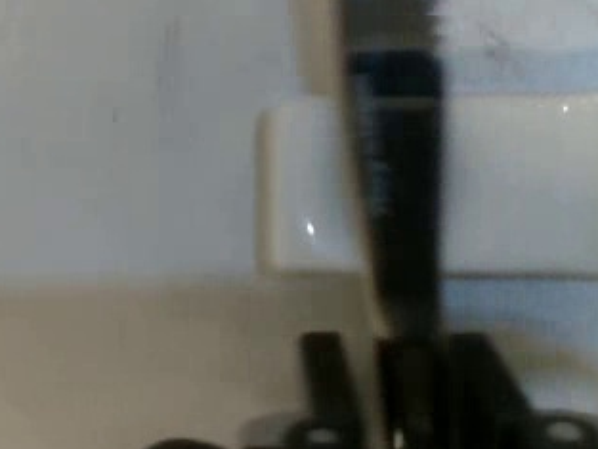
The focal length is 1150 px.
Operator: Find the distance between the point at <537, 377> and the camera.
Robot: 8.3 inches.
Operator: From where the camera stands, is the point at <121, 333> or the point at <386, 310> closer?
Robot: The point at <386, 310>.
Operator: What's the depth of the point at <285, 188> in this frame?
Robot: 8.0 inches.
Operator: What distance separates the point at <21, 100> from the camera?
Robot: 8.6 inches.
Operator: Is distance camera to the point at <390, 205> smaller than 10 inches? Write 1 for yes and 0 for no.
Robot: 1
